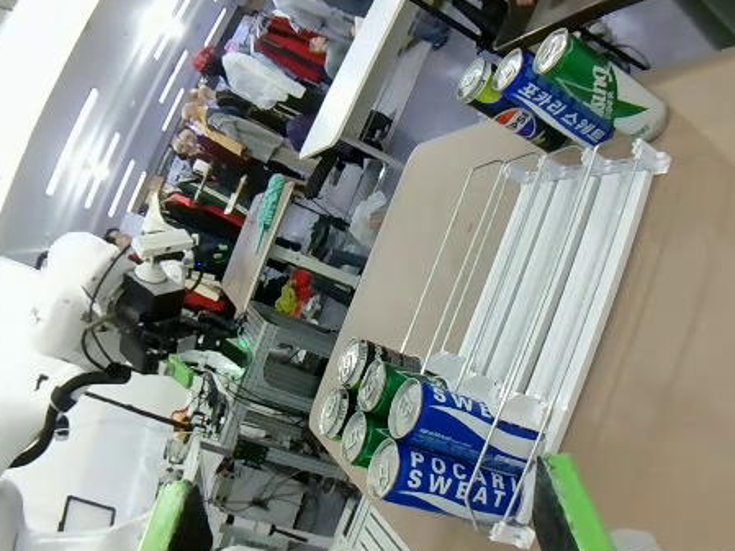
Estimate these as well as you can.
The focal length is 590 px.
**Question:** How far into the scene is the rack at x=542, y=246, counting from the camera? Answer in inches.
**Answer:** About 24.5 in.

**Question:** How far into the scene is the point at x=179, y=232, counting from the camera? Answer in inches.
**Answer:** About 27.2 in.

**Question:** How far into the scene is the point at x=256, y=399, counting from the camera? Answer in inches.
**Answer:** About 100.6 in.

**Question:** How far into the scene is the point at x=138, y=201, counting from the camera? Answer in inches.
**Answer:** About 198.7 in.

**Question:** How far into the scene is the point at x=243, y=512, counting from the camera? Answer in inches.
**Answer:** About 122.3 in.

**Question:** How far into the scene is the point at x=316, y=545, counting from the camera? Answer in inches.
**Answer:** About 109.2 in.

